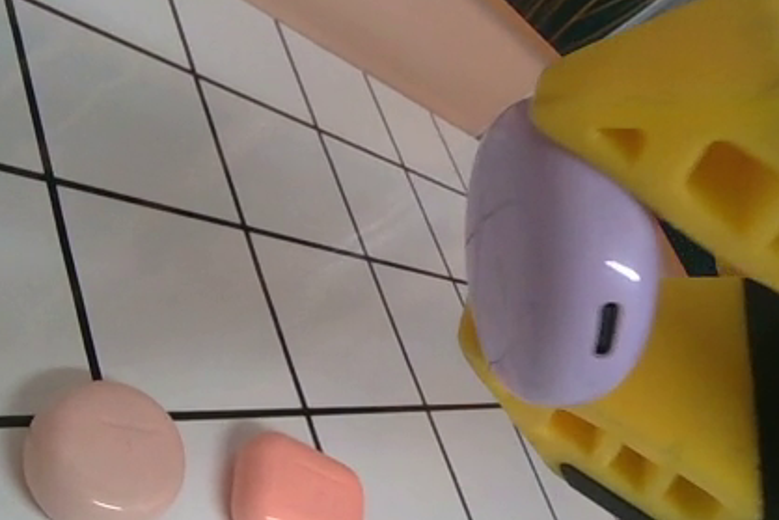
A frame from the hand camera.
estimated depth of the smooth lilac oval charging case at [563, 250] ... 3.9 inches.
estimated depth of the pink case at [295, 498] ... 10.8 inches.
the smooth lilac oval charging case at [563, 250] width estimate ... 1.2 inches.
